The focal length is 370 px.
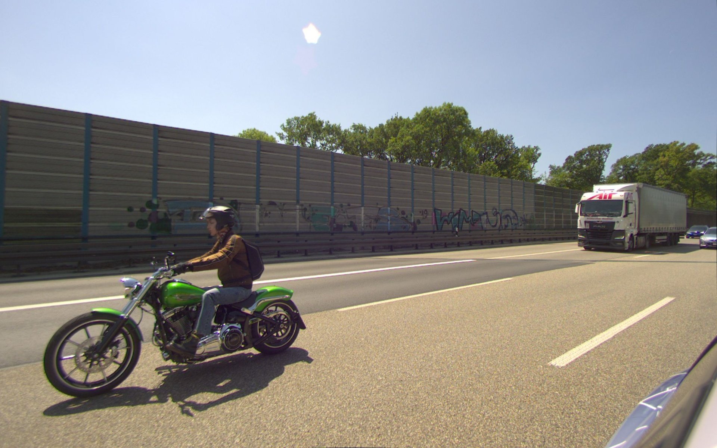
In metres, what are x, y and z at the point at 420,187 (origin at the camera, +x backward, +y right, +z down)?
(-22.88, 4.12, -1.88)

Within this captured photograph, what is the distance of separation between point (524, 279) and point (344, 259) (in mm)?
7419

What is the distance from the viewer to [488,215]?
90.6 ft

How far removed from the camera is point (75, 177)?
11.9 m

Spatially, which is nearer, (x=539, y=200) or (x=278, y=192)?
(x=278, y=192)

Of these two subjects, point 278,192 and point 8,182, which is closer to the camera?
point 8,182

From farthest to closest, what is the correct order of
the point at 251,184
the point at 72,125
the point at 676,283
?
the point at 251,184 > the point at 72,125 > the point at 676,283

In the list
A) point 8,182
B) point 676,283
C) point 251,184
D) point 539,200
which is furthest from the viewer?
point 539,200

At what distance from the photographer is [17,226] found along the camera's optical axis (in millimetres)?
11025

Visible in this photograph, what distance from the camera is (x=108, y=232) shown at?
41.0ft

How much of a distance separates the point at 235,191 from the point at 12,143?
686 cm

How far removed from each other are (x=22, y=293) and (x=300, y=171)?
11330 mm

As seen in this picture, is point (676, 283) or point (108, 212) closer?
point (676, 283)

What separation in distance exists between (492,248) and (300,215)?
1235 centimetres

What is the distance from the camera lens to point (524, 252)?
63.4 ft

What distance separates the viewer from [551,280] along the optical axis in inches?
390

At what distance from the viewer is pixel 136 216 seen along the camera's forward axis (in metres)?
13.0

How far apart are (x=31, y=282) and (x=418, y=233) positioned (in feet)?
54.0

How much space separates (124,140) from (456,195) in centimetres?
1933

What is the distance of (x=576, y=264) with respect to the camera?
13.7 metres

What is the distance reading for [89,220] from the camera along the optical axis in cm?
1214

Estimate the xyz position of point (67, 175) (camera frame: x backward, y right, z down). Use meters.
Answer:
(-11.86, -9.15, -1.36)

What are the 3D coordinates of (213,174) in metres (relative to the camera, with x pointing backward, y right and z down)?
(-14.81, -5.62, -1.74)
